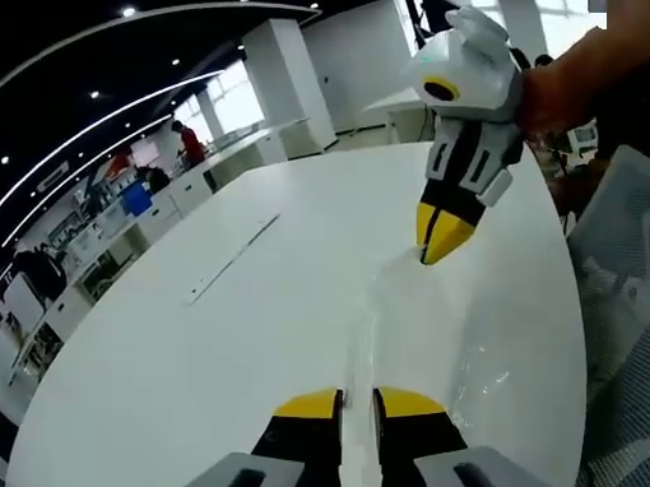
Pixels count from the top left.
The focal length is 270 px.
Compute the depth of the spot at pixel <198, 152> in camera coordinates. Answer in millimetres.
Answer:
Approx. 3708 mm
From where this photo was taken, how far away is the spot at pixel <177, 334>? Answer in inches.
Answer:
Approx. 15.3 in
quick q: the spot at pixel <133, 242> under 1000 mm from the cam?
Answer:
Nope
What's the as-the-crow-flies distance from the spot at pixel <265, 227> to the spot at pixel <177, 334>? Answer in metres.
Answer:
Approx. 0.311 m
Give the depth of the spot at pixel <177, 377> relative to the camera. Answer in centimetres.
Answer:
Approx. 30.8 cm
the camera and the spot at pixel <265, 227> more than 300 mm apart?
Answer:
Yep
